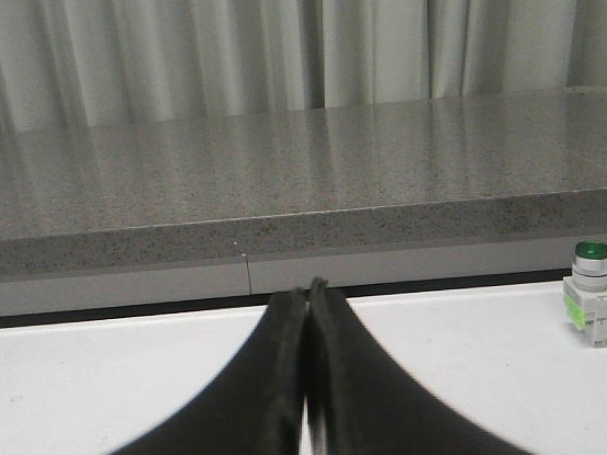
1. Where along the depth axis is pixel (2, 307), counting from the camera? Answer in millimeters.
~556 mm.
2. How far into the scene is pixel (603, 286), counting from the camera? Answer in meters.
~0.427 m.
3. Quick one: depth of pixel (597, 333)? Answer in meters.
~0.439 m.
